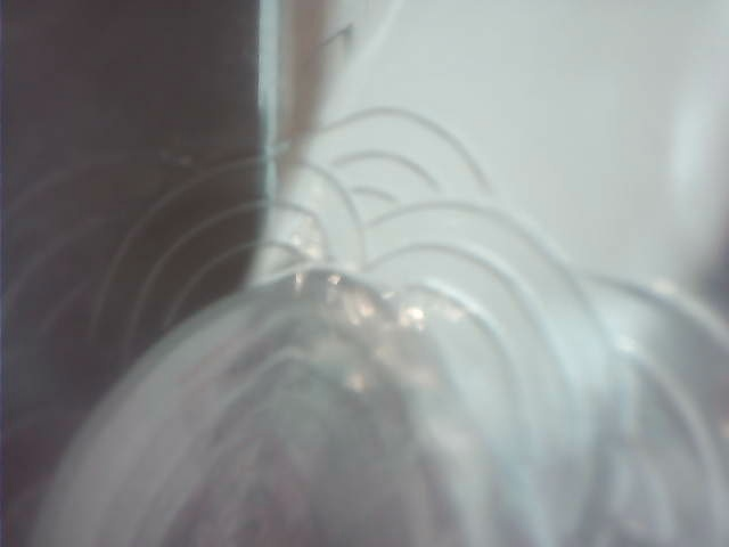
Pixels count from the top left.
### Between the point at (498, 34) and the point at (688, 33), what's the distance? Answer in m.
0.083 m

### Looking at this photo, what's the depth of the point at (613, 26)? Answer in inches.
6.6 in

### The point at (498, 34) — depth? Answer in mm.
214 mm

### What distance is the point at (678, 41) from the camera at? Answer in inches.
5.9 in

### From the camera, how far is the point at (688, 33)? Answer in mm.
147 mm

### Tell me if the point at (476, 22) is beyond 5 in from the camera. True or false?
true

